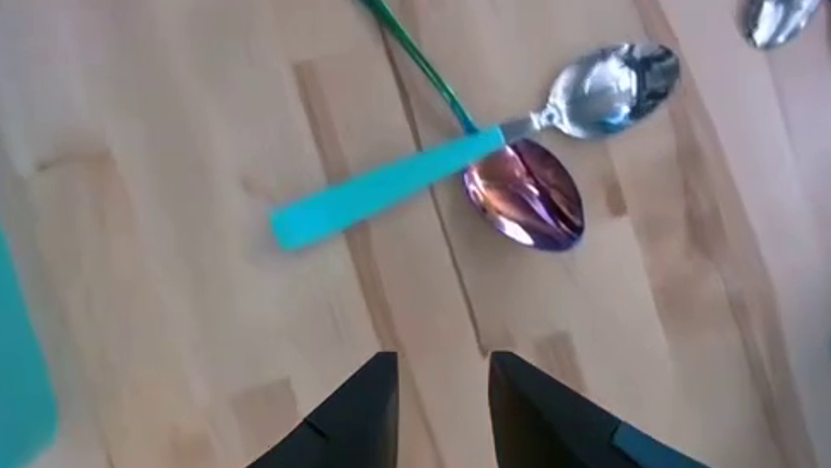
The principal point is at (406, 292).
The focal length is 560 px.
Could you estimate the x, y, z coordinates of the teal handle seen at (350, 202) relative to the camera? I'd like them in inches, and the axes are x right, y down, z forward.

(-1.0, -1.5, 10.0)

